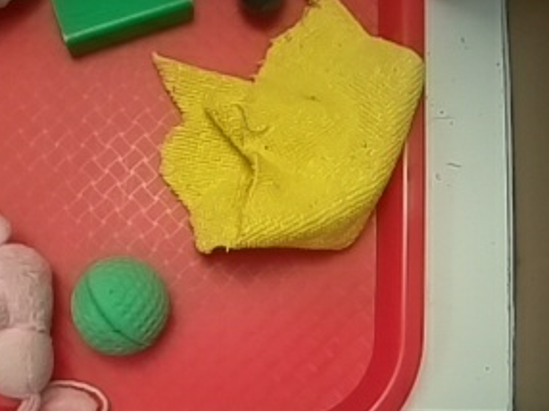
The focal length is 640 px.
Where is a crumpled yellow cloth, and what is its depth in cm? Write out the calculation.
Position in the image: (286, 139)
Opposite edges: (172, 189), (423, 69)
Size in pixels = √((423 - 172)² + (189 - 69)²) = 278 px
Physical size ≈ 11.2 cm
Depth = focal length × physical size / size in pixels = 640 × 11.2 / 278 = 25.8 cm
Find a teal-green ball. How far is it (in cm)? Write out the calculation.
Position in the image: (119, 306)
Opposite edges: (71, 307), (169, 307)
Size in pixels = 169 - 71 = 98 px
Physical size ≈ 3.8 cm
Depth = focal length × physical size / size in pixels = 640 × 3.8 / 98 = 24.8 cm
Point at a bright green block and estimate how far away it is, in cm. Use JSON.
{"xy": [123, 6], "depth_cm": 26.5}
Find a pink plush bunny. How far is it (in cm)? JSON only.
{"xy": [2, 321], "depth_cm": 24.2}
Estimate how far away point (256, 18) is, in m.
0.272
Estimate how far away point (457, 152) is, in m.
0.268
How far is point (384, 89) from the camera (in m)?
0.251
